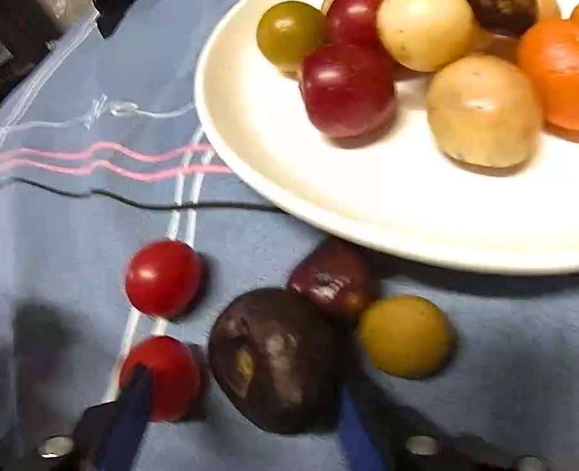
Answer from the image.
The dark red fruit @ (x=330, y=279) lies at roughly 0.119 meters from the camera.
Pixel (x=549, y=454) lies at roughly 0.084 meters from the camera.
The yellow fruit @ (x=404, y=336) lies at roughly 0.104 meters from the camera.
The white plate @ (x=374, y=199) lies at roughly 0.140 meters from the camera.
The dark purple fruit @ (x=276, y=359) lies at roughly 0.104 meters from the camera.
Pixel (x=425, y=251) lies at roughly 0.097 meters from the camera.
